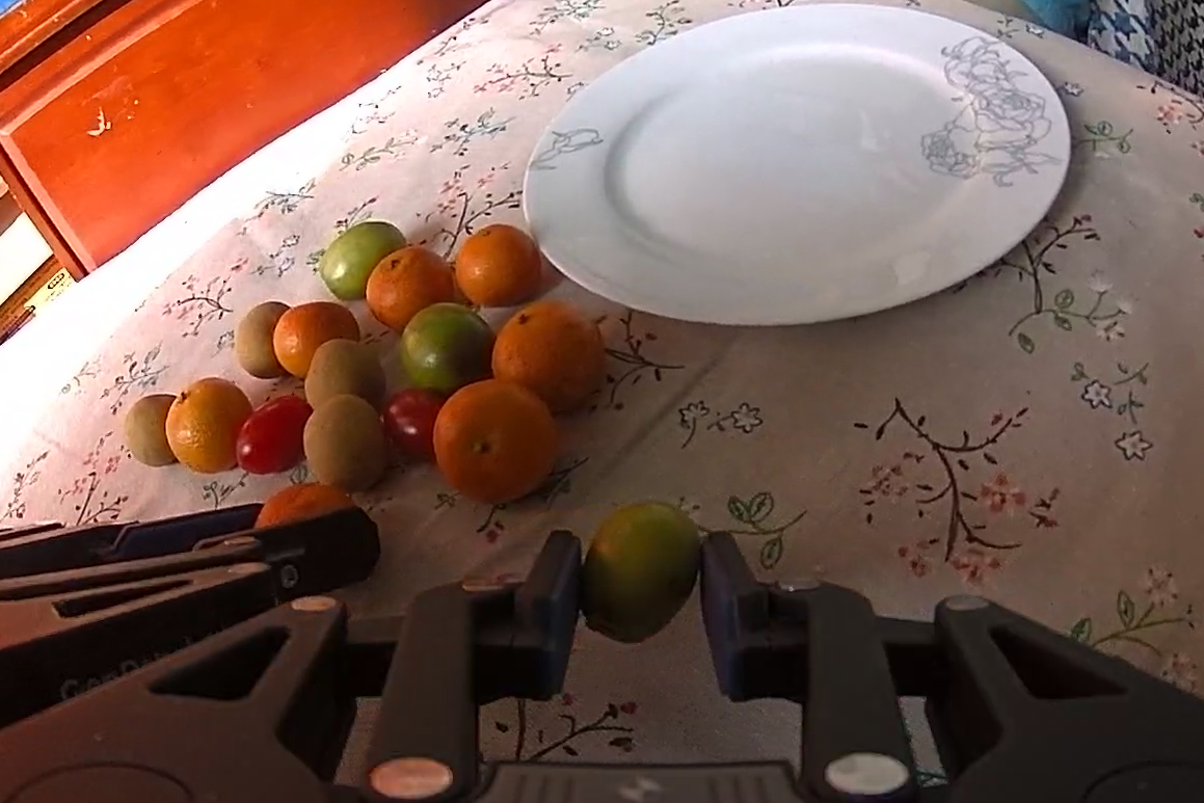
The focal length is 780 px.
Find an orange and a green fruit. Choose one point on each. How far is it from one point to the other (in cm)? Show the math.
Orange: at (495, 432), depth ≈ 19.3 cm
Green fruit: at (639, 572), depth ≈ 12.7 cm
Gap in the image plane ≈ 4.0 cm
Depth gap = 19.3 − 12.7 = 6.6 cm
Straight-line distance = √(gap in the image plane² + depth gap²) = √(4.0² + 6.6²) = 7.7 cm
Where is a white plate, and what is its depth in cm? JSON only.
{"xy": [812, 160], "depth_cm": 26.9}
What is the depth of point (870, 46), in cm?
30.3
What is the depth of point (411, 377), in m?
0.230
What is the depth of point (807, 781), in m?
0.057
